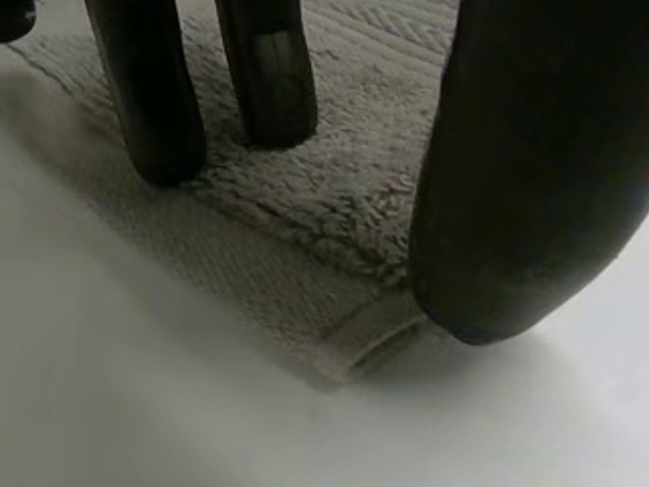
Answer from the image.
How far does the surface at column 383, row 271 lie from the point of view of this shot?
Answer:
I'd estimate 12.3 centimeters.
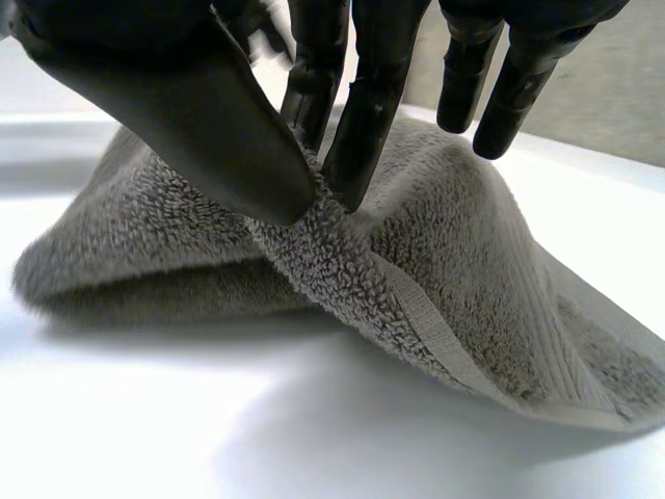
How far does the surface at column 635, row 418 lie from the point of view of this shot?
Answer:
I'd estimate 14.5 centimeters.
